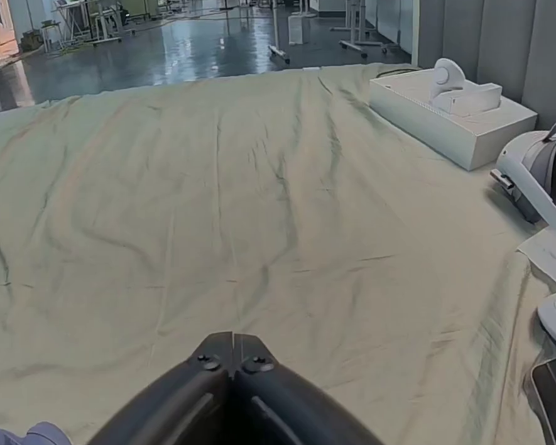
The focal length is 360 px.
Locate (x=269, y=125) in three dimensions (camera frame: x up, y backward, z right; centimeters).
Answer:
(18.5, -67.0, -1.5)

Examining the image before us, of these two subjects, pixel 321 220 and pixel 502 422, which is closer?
pixel 502 422

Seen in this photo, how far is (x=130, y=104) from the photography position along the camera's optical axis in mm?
809

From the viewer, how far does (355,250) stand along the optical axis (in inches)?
15.80

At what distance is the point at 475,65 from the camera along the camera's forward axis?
71.1cm

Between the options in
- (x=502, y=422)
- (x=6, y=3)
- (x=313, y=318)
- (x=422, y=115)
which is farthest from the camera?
(x=6, y=3)

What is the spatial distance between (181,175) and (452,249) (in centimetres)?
39.5

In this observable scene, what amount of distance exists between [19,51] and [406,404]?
25.198 ft

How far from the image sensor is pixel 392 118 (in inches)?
25.49

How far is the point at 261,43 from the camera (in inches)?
149.05

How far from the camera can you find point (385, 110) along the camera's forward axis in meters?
0.663

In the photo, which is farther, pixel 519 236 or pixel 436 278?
pixel 519 236

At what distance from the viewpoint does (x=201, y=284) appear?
0.365 m

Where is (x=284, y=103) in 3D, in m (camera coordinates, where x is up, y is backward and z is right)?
(0.261, -0.760, 0.017)

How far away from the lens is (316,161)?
1.816 feet

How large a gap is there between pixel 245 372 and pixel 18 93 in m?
4.383

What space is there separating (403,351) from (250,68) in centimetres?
306.2

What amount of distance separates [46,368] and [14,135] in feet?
2.378

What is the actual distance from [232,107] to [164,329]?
0.562 metres

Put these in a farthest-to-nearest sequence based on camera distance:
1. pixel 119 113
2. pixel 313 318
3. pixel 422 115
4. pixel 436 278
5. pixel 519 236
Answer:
1. pixel 119 113
2. pixel 422 115
3. pixel 519 236
4. pixel 436 278
5. pixel 313 318

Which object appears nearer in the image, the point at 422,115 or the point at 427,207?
the point at 427,207

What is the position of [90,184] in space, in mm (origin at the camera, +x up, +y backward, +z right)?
(58, -519, -299)

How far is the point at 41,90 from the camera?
3065 millimetres
